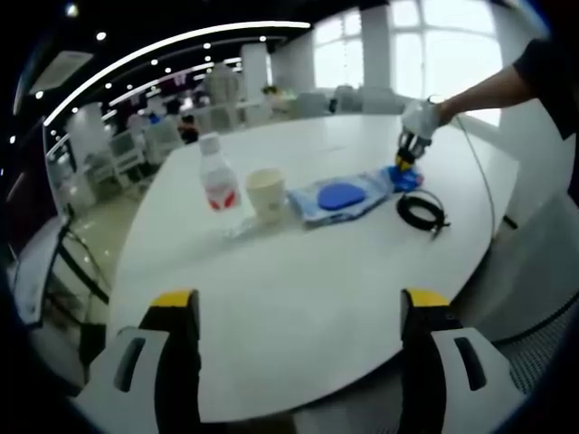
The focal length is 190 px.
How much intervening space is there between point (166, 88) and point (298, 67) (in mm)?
3530

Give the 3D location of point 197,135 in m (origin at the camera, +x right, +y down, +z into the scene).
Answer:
(-1.199, -0.944, 1.975)

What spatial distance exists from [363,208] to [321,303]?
0.21m

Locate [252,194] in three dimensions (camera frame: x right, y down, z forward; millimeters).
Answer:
(-72, -30, 311)

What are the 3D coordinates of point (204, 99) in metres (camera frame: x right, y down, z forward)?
(-1.289, -1.589, 2.109)

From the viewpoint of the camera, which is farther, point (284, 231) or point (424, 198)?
point (424, 198)

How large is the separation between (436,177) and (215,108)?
2.10m

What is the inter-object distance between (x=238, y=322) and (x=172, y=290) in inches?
4.91

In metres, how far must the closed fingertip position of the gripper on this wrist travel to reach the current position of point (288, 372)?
0.12

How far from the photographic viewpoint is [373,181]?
414 millimetres

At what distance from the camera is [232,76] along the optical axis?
2016 millimetres

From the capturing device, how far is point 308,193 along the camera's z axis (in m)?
0.40

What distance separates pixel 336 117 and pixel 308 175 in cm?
90.2

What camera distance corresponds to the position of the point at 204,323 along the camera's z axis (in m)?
0.20

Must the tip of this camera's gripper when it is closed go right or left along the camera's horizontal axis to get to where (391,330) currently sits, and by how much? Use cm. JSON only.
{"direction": "right", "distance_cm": 11.7}

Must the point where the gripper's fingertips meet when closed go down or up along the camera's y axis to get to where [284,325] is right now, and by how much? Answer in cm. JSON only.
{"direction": "down", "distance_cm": 8.4}

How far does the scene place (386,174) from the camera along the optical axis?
0.42 meters

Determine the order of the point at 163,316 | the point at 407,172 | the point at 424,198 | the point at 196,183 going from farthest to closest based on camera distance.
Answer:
the point at 196,183 > the point at 407,172 > the point at 424,198 > the point at 163,316

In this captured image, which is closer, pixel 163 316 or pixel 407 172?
pixel 163 316

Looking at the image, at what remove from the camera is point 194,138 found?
80.09 inches

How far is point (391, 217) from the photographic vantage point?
0.34 meters

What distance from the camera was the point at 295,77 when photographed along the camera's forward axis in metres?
4.38

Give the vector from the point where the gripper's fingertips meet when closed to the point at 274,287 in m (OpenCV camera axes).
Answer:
(-0.027, 0.051, 0.120)

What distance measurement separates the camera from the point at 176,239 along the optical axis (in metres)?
0.33

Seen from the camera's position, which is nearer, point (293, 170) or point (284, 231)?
point (284, 231)

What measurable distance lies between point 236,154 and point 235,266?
51.8 cm

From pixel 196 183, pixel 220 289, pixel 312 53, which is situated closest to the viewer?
pixel 220 289
